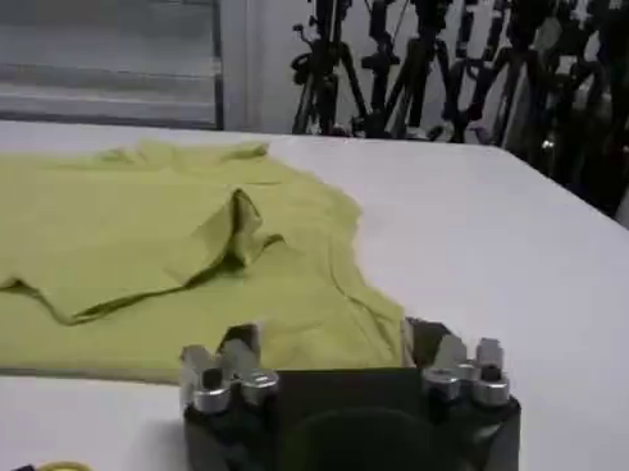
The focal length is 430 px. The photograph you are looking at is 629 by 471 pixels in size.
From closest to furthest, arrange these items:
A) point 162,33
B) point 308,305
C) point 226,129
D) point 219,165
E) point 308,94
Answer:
point 308,305, point 219,165, point 226,129, point 308,94, point 162,33

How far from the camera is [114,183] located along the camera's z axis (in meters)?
0.41

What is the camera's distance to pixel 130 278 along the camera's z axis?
0.27 meters

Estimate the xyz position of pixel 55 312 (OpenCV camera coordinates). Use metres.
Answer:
(-0.141, 0.042, 0.234)

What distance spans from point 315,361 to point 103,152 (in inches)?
15.58

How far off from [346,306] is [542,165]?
1.07 metres

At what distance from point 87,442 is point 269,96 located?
149.8 cm

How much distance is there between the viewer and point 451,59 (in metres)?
1.49

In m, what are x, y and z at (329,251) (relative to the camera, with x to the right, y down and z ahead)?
(0.011, 0.012, 0.307)

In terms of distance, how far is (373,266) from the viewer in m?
0.30

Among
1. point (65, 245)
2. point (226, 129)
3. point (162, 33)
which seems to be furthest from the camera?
point (162, 33)

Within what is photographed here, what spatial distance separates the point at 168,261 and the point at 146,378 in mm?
98

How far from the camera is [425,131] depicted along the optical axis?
1361 mm

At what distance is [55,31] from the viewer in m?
1.29

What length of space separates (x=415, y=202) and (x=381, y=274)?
0.14 meters

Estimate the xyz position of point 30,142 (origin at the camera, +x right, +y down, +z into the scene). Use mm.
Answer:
(-334, -109, 506)

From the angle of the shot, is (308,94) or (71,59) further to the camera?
(71,59)

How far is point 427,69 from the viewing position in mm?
1173

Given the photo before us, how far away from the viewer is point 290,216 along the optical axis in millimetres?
355

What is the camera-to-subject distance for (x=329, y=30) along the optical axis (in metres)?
0.99

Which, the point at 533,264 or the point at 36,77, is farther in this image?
the point at 36,77

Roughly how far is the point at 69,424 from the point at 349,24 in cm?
155.4

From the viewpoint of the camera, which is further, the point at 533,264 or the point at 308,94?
the point at 308,94
